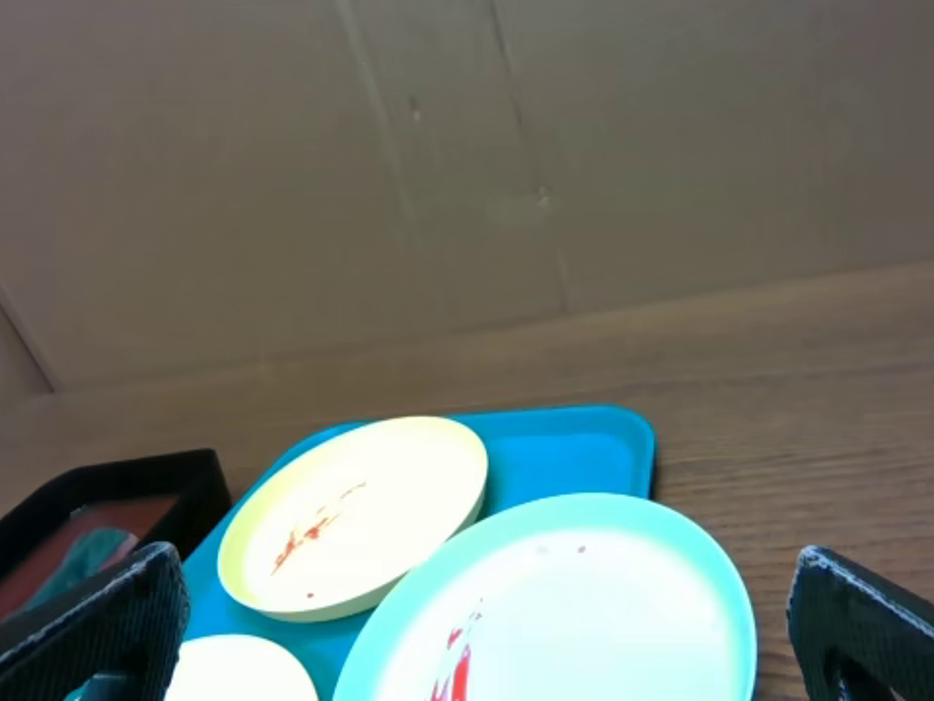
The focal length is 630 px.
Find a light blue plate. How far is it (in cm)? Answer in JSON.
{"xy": [578, 602], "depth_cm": 30.9}
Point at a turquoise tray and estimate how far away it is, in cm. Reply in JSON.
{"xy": [571, 448], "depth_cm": 42.9}
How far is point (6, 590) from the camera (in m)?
0.480
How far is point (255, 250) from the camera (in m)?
0.737
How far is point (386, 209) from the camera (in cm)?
67.0
